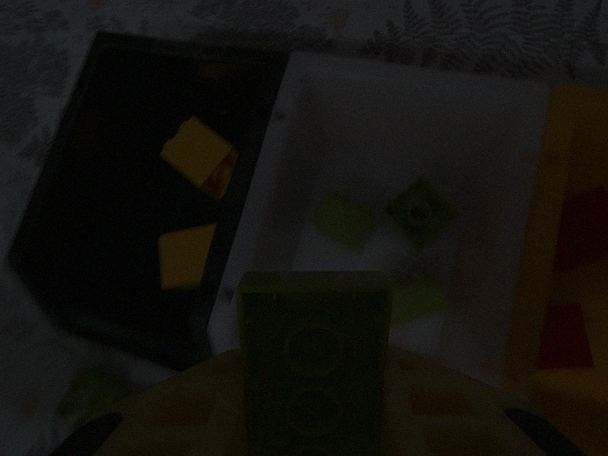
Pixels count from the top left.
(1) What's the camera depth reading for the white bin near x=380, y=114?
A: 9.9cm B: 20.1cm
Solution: B
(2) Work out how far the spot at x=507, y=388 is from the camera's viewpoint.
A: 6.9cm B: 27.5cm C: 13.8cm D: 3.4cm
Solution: C
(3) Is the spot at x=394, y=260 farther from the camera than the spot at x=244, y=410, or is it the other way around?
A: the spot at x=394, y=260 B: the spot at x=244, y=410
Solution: A
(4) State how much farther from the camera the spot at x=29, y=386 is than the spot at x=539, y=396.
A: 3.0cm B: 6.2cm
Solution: B
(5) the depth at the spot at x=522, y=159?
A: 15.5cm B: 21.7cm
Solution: A
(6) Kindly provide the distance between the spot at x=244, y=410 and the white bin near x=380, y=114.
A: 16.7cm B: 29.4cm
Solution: A
